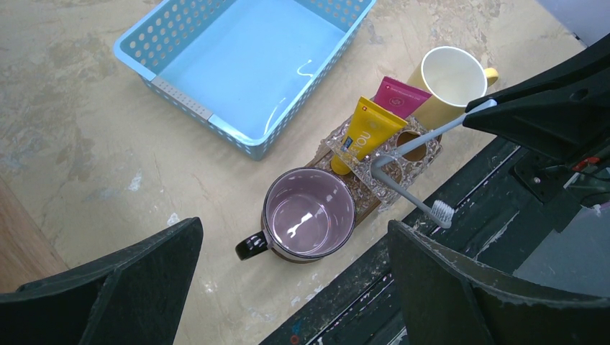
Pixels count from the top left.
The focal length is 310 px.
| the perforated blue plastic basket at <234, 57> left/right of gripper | Left |
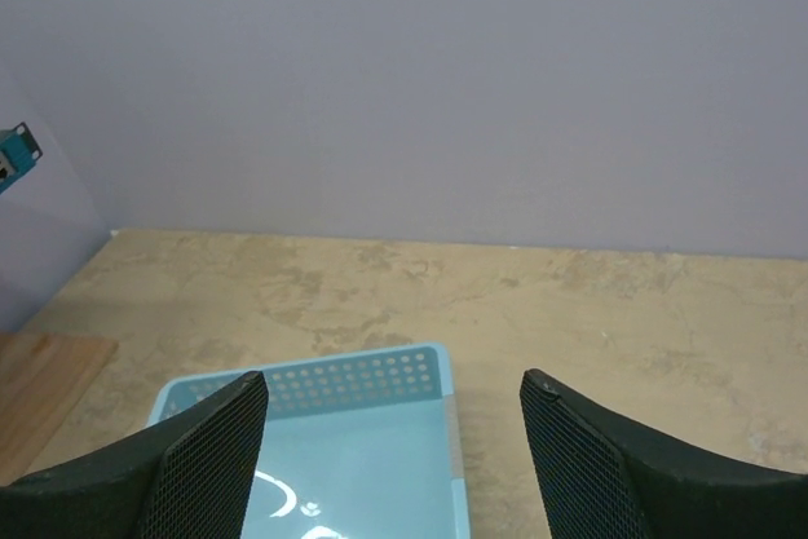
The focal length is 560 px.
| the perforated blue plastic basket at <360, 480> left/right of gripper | Left |
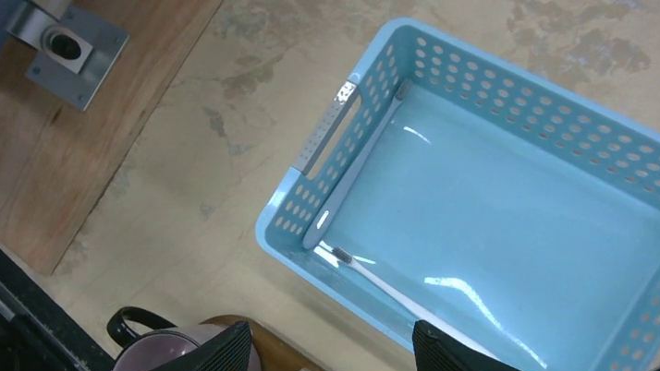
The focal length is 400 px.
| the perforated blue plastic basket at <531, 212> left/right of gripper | Right |
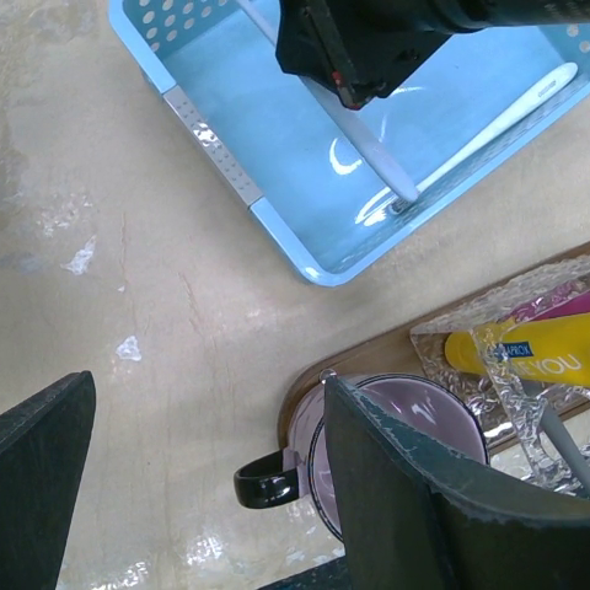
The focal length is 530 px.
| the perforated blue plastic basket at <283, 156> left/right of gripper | Right |
